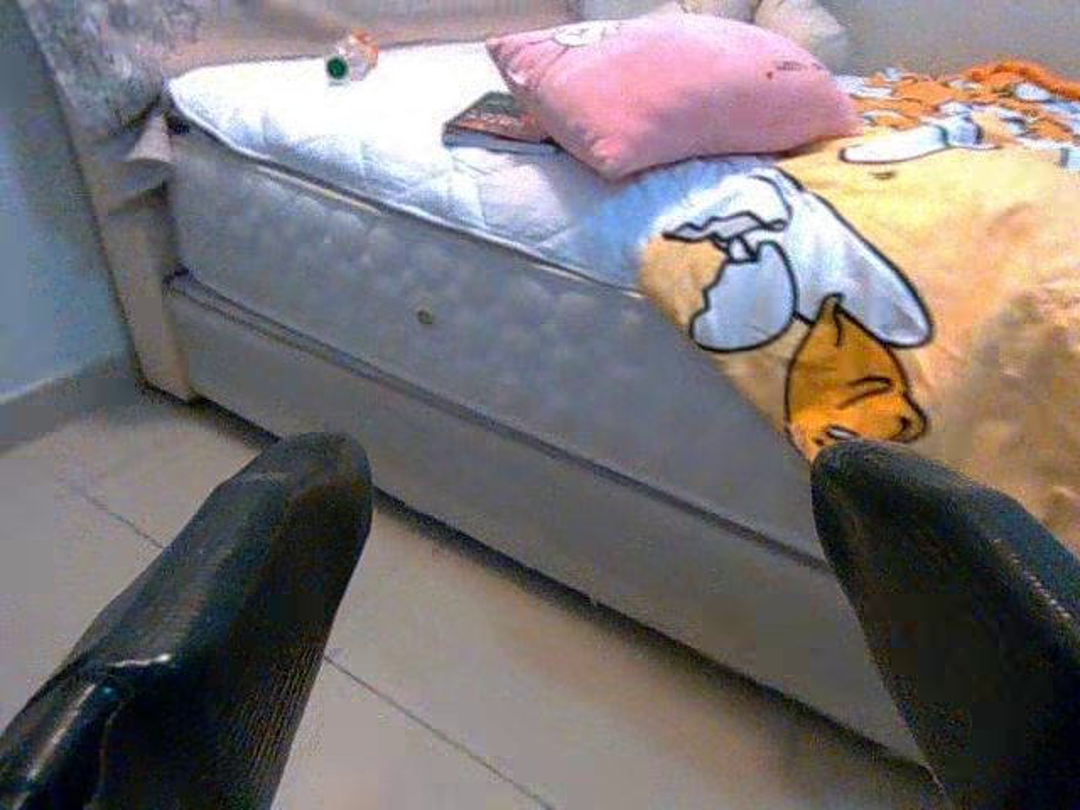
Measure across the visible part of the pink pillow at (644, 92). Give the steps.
True span ≈ 33.7 cm
Opposite edges: (532, 111), (821, 64)
Span in the image = sqrt((821 - 532)^2 + (111 - 64)^2) = 293 px
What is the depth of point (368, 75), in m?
1.05
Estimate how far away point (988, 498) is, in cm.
7.5
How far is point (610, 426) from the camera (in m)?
0.78
